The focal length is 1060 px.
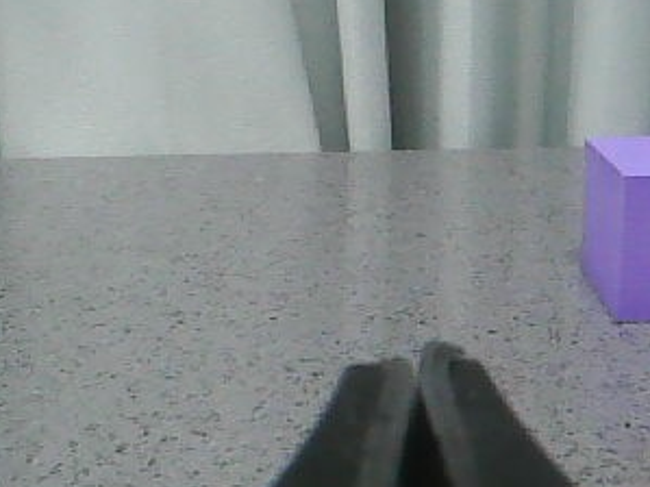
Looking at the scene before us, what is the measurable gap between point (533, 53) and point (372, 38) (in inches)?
4.31

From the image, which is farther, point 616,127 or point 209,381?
point 616,127

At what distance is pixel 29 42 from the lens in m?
0.658

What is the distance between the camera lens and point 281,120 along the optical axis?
667mm

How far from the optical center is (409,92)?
675mm

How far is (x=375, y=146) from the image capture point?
2.195 feet

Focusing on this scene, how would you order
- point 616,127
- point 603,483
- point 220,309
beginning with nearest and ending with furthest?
point 603,483 → point 220,309 → point 616,127

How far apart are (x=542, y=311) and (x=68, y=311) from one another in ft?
0.628

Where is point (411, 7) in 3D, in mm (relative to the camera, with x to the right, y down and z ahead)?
(54, -147, 656)

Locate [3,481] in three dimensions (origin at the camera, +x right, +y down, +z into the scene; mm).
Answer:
(-93, 69, 326)

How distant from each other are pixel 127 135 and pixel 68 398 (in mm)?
327

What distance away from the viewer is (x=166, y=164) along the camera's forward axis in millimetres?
655

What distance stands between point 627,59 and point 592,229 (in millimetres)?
244

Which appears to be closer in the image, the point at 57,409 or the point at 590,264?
the point at 57,409

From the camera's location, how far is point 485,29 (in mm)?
650

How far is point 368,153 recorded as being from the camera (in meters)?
0.662

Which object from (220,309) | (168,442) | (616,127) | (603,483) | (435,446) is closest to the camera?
(435,446)

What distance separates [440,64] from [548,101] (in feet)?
0.259

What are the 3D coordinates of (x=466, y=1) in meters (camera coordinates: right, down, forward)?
(0.085, -0.147, 0.635)

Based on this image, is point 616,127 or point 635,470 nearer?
point 635,470

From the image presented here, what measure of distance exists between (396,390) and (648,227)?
0.307m

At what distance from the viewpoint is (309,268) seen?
0.478m

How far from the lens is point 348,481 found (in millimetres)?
90
